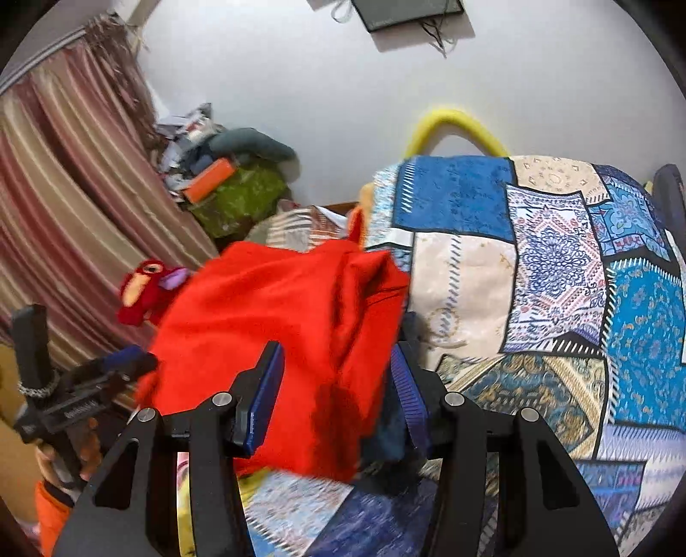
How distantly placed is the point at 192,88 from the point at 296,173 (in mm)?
913

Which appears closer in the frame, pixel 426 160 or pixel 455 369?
pixel 455 369

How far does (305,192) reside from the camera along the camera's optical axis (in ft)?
5.234

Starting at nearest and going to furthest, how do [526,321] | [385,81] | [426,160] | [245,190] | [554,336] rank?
[554,336] < [526,321] < [426,160] < [385,81] < [245,190]

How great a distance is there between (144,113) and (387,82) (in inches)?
56.96

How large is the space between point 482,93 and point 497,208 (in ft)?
2.726

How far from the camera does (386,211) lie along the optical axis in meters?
0.403

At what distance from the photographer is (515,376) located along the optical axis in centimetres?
22.7

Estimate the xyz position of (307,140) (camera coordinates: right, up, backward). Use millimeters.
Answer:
(-153, 773, -1279)

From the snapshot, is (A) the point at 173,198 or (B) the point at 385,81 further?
(A) the point at 173,198

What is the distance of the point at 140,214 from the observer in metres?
1.111

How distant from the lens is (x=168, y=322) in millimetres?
239

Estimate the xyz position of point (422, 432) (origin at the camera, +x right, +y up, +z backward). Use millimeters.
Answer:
(26, -46, -68)

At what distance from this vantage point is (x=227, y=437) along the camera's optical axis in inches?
2.44

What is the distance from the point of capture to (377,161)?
1.250m

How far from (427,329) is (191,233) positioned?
1479mm

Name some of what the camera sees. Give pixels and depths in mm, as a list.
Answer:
- bed [558,279]: 269 mm

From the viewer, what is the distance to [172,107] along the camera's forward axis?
1.237m
